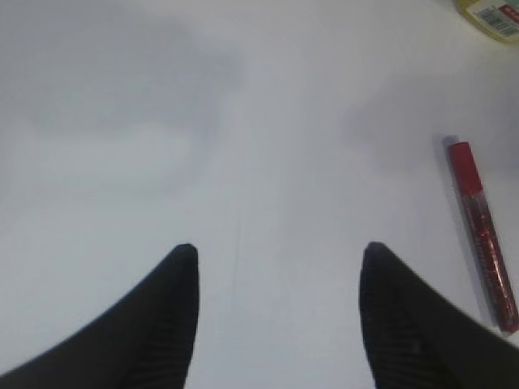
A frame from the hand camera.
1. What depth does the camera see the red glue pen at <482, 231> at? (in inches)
The distance between the lens and the red glue pen at <482, 231> is 11.2 inches.
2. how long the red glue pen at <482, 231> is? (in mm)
The physical length of the red glue pen at <482, 231> comes to roughly 127 millimeters.
